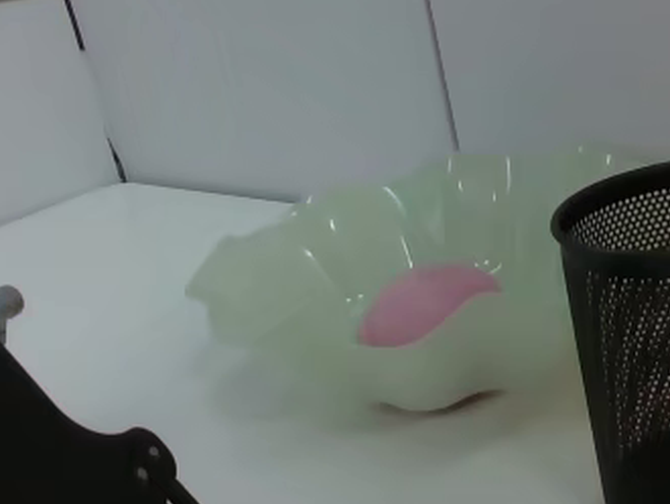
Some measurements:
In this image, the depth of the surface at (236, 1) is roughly 79.7 centimeters.
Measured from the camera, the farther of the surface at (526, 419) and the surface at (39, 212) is the surface at (39, 212).
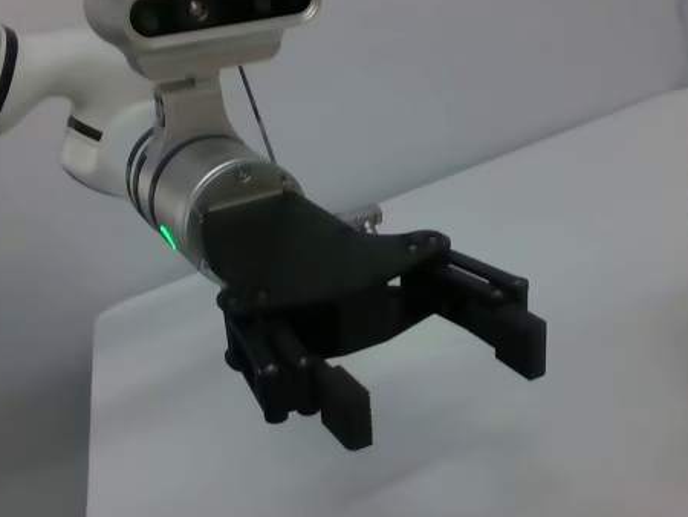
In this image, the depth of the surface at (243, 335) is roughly 30.3 centimeters.
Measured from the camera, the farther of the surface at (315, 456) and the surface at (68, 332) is the surface at (68, 332).
